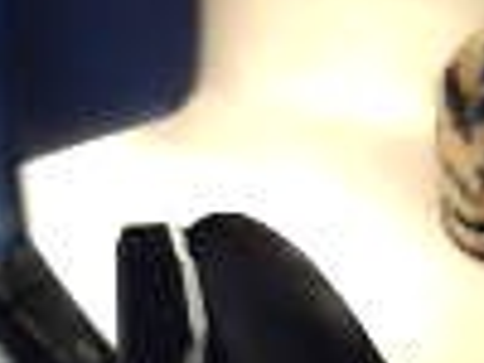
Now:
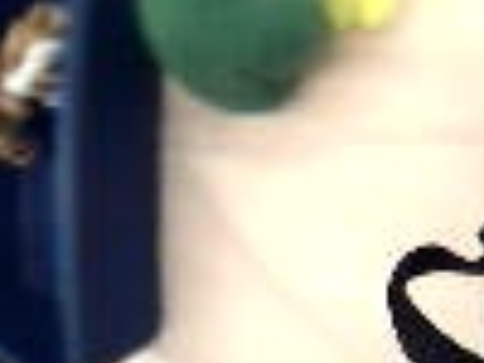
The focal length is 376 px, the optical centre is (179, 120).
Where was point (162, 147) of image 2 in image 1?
out of view
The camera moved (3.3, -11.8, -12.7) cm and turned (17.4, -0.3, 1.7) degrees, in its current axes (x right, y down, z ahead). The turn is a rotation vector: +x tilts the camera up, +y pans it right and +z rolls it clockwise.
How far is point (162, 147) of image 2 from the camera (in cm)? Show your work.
Same point in image 1: out of view, so can't triangulate
Estimated depth ≈ 27.7 cm
